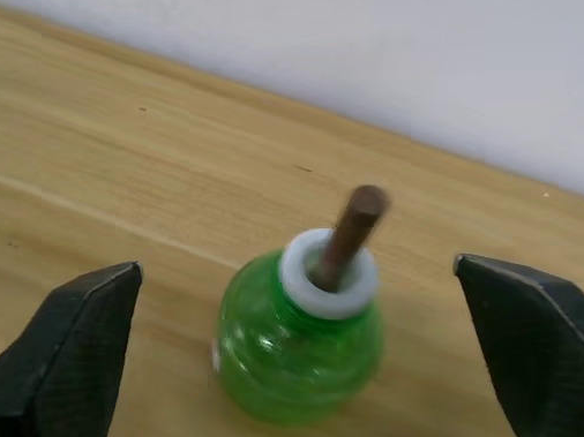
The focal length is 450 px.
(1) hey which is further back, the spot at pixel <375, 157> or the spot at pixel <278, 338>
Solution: the spot at pixel <375, 157>
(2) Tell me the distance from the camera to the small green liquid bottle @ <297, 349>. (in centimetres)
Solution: 9.8 centimetres
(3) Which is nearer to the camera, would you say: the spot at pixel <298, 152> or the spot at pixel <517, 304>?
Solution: the spot at pixel <517, 304>
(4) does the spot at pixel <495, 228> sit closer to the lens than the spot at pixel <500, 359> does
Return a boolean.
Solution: false
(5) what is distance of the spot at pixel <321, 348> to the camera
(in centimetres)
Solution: 9.8 centimetres
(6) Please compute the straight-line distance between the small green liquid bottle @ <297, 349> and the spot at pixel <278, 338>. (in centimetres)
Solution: 0.5 centimetres
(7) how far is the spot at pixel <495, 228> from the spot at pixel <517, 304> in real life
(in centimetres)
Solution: 12.0 centimetres
